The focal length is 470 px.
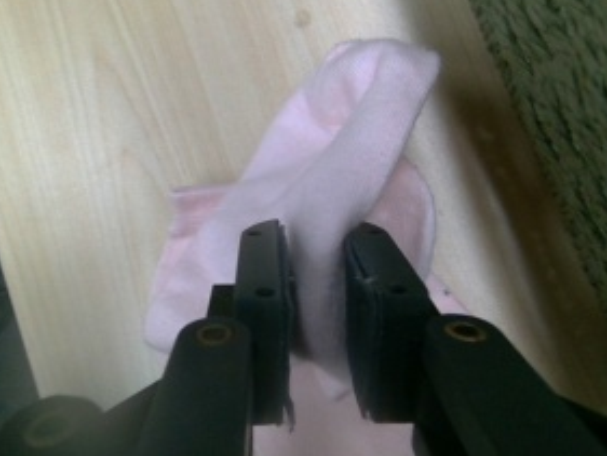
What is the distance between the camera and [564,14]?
108mm

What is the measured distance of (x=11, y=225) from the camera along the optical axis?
18.5cm

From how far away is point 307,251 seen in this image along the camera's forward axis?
0.10 m

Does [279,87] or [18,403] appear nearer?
[279,87]

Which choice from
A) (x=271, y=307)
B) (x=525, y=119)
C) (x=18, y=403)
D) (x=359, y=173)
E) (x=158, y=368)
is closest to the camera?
(x=271, y=307)

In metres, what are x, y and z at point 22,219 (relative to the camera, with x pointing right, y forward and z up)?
(-0.115, 0.184, 0.004)

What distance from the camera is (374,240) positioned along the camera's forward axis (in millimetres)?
98

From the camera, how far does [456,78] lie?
0.513ft

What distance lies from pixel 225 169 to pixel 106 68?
65 millimetres

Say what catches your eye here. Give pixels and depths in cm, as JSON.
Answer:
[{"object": "soft pale pink fabric sock", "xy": [320, 189], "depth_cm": 10.7}]

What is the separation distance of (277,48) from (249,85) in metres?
0.02

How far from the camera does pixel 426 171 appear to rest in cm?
15.8

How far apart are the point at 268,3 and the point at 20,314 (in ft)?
0.51

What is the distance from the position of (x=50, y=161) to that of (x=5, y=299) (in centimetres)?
19.1

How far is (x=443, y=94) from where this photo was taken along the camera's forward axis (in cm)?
15.7

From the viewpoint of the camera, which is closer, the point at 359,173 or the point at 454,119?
the point at 359,173

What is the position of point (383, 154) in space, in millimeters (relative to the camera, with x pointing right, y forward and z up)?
(17, 104, 16)

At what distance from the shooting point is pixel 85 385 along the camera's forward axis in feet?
0.58
